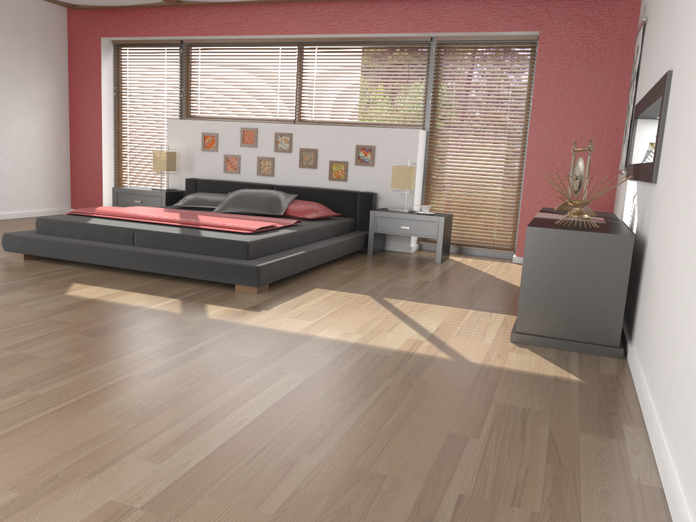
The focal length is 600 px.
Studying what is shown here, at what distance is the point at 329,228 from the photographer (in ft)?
17.4

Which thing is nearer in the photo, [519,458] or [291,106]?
[519,458]

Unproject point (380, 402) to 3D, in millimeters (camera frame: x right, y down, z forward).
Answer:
(123, 531, 2257)

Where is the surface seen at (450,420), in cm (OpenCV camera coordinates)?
(36, 57, 214)

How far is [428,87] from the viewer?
5994 millimetres

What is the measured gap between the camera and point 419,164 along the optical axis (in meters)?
5.94

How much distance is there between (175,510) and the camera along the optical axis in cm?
151

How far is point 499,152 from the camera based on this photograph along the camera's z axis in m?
5.83

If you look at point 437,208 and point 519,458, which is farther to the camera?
point 437,208

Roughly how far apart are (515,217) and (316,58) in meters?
2.65

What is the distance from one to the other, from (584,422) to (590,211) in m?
2.19

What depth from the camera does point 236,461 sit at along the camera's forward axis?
1.77 m

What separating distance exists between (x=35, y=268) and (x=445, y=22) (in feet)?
13.5

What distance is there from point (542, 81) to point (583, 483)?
4.44 m

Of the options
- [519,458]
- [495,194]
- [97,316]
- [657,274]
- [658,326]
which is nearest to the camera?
[519,458]

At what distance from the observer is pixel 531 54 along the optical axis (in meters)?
5.63

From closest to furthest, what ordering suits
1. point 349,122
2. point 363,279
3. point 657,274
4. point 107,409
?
point 107,409, point 657,274, point 363,279, point 349,122

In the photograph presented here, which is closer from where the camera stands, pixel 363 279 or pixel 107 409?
pixel 107 409

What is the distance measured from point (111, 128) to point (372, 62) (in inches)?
133

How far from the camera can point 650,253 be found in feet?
9.05

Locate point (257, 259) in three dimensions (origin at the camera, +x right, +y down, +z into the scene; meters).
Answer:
(-0.61, -0.01, 4.02)

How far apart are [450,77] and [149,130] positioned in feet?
12.0

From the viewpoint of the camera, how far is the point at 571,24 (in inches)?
208
